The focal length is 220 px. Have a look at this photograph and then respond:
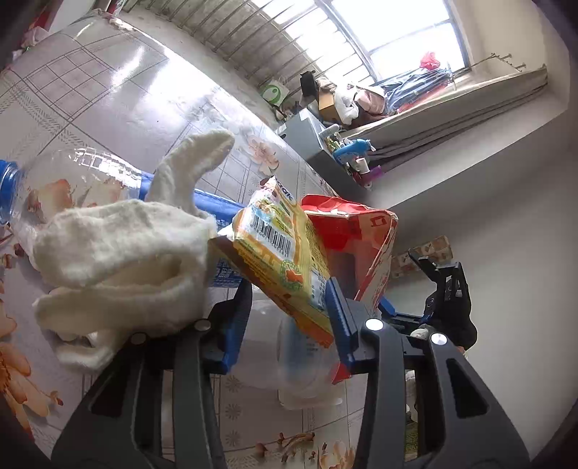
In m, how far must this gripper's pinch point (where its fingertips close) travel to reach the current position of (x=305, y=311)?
0.028

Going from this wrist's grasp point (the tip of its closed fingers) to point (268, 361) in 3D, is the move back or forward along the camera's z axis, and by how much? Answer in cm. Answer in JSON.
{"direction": "forward", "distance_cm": 3.7}

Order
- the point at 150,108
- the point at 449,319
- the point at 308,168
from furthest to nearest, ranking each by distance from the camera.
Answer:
the point at 308,168 → the point at 449,319 → the point at 150,108

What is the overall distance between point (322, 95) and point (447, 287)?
1636mm

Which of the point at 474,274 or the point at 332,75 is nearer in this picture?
the point at 474,274

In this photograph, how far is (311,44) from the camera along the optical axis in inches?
59.61

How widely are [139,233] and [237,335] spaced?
2.09 inches

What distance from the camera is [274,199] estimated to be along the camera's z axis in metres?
0.124

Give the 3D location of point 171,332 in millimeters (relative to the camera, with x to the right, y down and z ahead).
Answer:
(-44, 38, 68)

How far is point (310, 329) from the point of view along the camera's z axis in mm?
110

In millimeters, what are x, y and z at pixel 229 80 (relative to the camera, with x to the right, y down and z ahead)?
(-499, -1202, 1450)

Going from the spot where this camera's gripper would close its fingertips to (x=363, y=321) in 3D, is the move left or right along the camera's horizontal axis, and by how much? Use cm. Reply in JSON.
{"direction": "right", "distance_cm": 3.0}

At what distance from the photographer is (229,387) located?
0.421 ft

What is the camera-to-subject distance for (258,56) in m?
1.592

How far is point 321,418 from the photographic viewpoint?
17.6cm

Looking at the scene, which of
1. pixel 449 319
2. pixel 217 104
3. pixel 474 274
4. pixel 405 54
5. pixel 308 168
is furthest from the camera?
pixel 405 54

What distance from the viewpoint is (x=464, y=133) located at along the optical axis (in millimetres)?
1087

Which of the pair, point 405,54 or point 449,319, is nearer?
point 449,319

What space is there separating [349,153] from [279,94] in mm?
1320

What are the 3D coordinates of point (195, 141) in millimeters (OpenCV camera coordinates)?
(-45, -42, 93)

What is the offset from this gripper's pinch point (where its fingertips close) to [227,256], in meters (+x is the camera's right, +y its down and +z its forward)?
(-0.024, -0.024, -0.048)

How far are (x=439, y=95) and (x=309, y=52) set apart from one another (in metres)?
1.233

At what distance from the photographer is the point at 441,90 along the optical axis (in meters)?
1.333

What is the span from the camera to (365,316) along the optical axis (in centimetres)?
8.5

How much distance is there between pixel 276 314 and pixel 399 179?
4.693 ft

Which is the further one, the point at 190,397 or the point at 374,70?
the point at 374,70

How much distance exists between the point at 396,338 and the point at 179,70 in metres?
0.361
